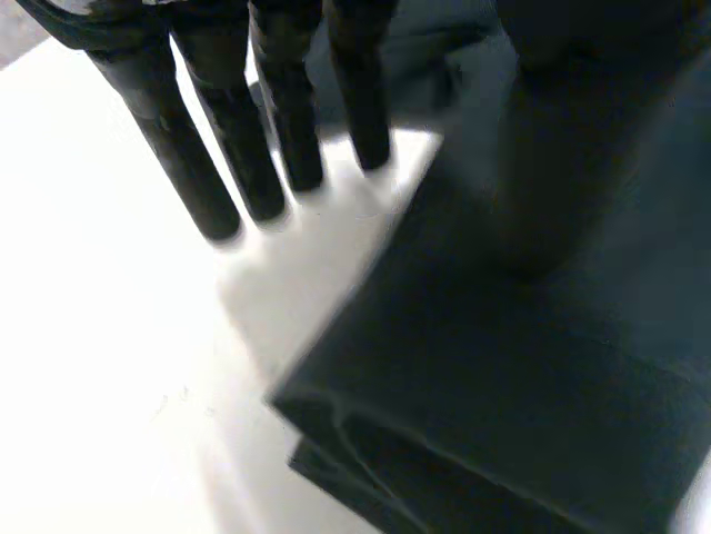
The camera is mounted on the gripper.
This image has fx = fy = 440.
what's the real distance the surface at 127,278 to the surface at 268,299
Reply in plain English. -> About 0.087 m.
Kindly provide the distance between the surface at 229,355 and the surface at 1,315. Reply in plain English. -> Close to 0.158 m.
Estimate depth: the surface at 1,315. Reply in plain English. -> 0.237 m from the camera.
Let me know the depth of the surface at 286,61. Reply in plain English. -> Looks like 0.133 m.
